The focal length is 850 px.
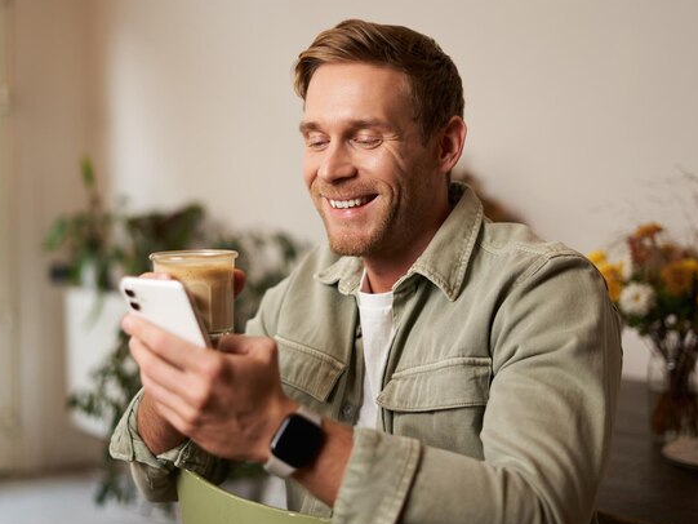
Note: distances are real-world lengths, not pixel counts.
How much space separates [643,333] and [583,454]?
856mm

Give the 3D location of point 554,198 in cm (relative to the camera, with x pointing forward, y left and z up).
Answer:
(248, -60, 19)

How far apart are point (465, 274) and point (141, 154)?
3.22 meters

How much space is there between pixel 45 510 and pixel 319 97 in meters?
3.16

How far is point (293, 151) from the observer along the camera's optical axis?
11.0 ft

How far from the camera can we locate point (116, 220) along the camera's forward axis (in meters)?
3.92

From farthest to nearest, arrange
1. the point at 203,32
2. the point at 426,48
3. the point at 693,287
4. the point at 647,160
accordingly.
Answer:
the point at 203,32 → the point at 647,160 → the point at 693,287 → the point at 426,48

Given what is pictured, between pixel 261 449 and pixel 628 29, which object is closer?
pixel 261 449

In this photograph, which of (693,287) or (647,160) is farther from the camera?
(647,160)

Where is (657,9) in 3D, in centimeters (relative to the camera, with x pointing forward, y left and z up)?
(222, -80, 66)

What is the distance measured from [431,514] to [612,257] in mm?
1573

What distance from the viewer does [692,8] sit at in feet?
7.08

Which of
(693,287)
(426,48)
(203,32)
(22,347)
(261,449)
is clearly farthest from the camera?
(22,347)

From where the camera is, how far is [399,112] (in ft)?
4.46

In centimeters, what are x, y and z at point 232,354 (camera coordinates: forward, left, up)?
(94, 13, -10)

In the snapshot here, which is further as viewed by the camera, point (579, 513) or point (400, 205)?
point (400, 205)

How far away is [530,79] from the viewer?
8.26 feet

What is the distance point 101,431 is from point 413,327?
3.14 m

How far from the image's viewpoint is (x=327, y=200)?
4.64ft

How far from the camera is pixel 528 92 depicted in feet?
8.29

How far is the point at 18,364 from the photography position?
4428 mm

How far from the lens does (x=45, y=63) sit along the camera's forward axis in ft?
14.6

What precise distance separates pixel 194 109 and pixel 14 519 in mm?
1987
